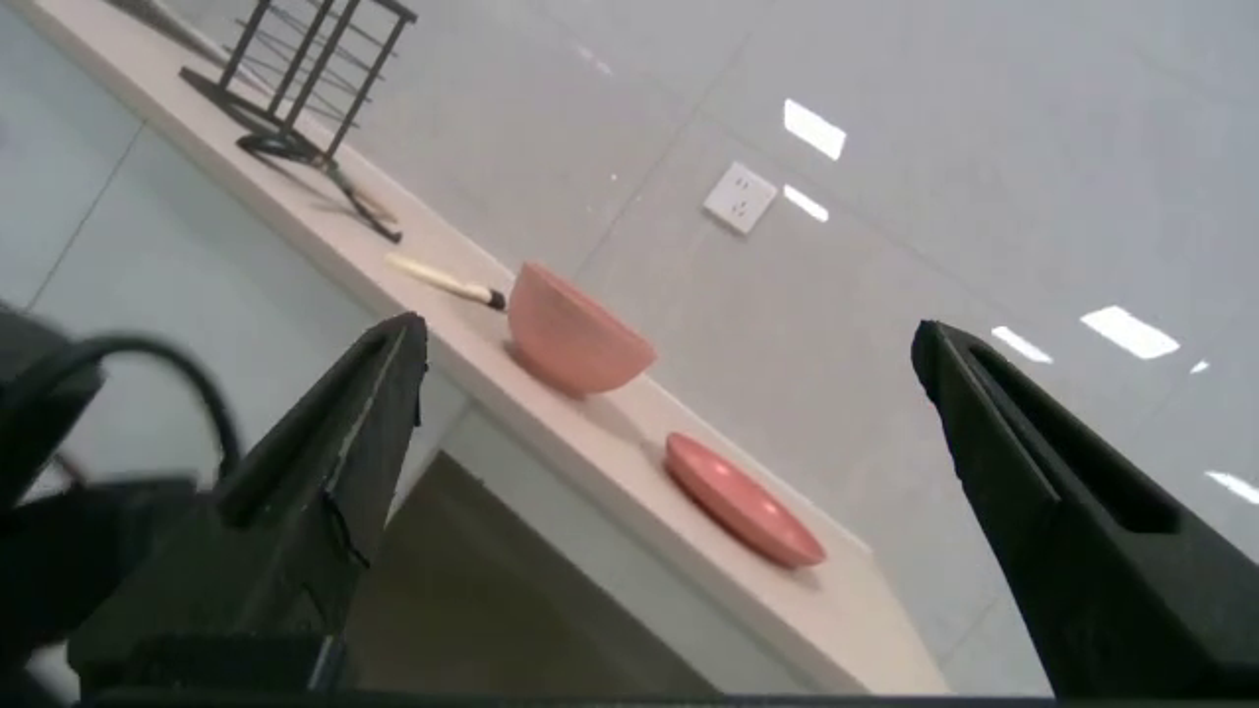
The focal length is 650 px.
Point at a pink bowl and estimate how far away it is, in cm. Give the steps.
Pixel: (579, 351)
Opposite edges: (510, 299), (625, 382)
Size in pixels = √((625 - 510)² + (382 - 299)²) = 142 px
True size ≈ 12.0 cm
Distance from the camera = focal length · true size / size in pixels = 650 · 12.0 / 142 = 54.9 cm
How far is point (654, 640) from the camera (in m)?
0.432
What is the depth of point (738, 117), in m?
1.008
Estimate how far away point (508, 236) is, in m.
1.089
